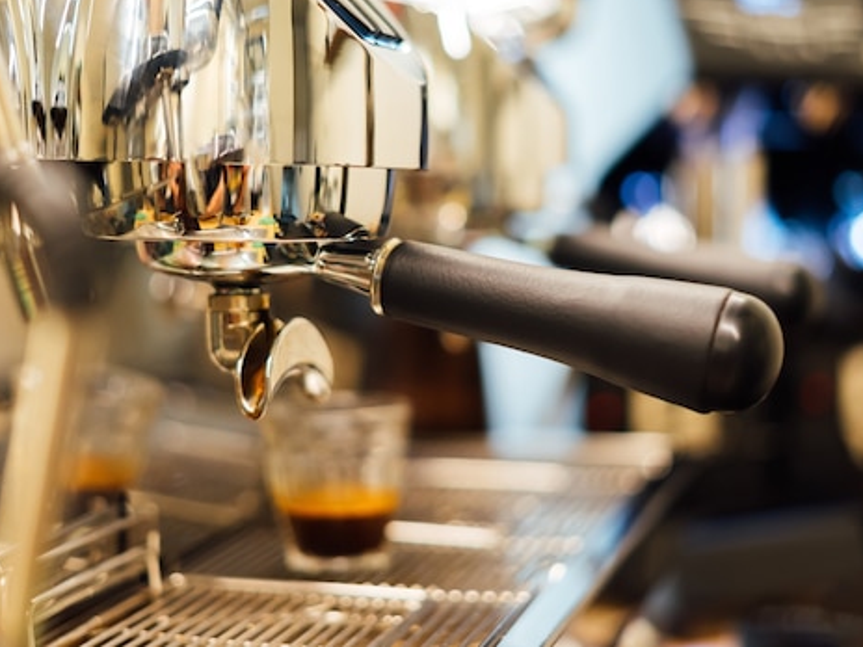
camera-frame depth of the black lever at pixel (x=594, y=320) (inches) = 20.8
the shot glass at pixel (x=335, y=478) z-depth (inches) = 28.3
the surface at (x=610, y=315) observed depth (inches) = 20.7
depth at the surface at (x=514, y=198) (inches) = 33.2
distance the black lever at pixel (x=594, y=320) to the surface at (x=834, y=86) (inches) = 21.8
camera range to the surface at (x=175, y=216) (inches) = 21.7
